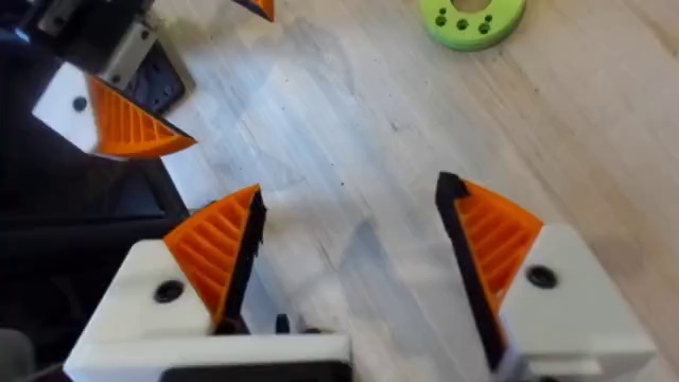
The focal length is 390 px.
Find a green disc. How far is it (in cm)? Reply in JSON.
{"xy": [471, 21], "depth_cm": 34.6}
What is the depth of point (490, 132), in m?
0.353
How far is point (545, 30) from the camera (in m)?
0.347
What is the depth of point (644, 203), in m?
0.315
